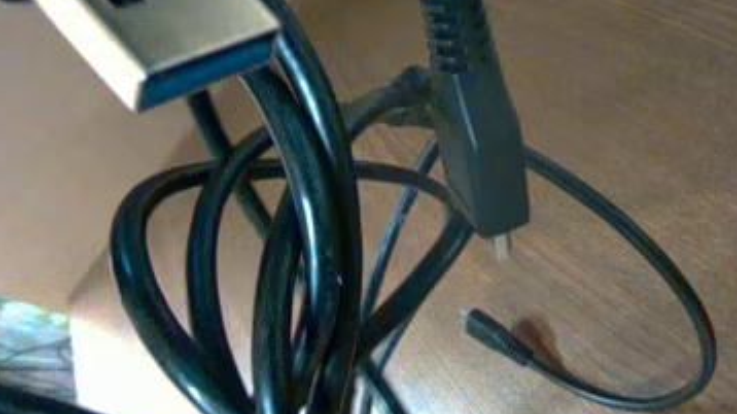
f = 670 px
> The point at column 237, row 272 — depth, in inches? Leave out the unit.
22.5
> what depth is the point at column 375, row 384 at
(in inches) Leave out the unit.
16.0
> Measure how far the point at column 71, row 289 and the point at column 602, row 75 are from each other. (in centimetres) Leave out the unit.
67.8
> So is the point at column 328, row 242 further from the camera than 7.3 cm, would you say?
yes
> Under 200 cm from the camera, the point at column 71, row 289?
yes
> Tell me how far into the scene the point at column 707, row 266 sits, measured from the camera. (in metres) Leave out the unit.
0.286
